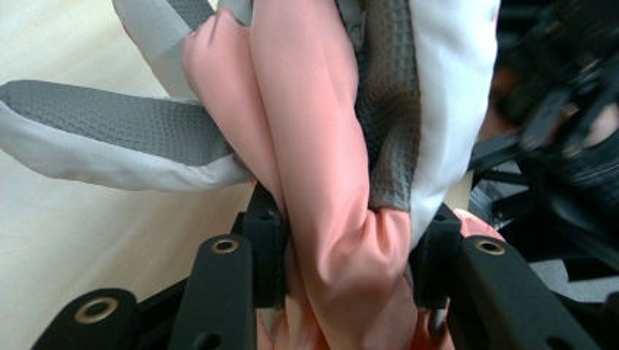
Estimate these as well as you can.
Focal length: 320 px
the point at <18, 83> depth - 3 inches.
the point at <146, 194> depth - 7 inches.
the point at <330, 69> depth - 3 inches.
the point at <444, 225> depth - 3 inches.
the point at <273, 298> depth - 3 inches.
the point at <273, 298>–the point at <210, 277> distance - 1 inch.
